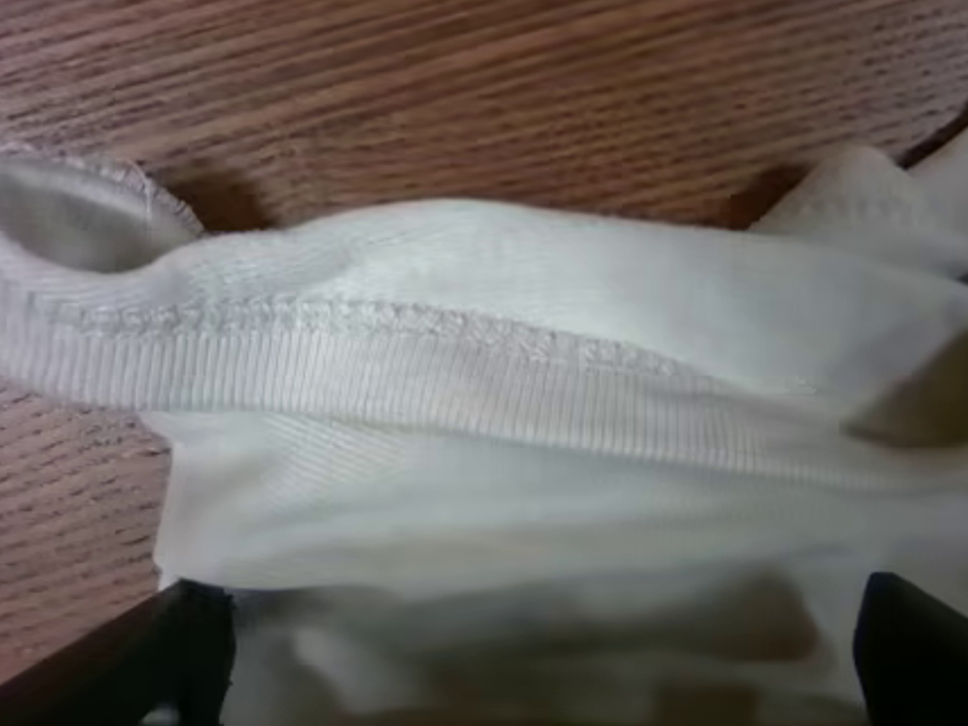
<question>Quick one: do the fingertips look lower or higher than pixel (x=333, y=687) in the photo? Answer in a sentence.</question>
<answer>In the photo, the fingertips appear higher than pixel (x=333, y=687).</answer>
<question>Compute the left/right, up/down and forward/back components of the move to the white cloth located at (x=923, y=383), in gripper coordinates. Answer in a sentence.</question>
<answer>In the end effector's own frame, reaching the white cloth located at (x=923, y=383) takes a move of 55 mm right, 21 mm up and 22 mm forward.</answer>
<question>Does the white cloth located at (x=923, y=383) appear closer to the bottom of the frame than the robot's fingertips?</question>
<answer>No.</answer>
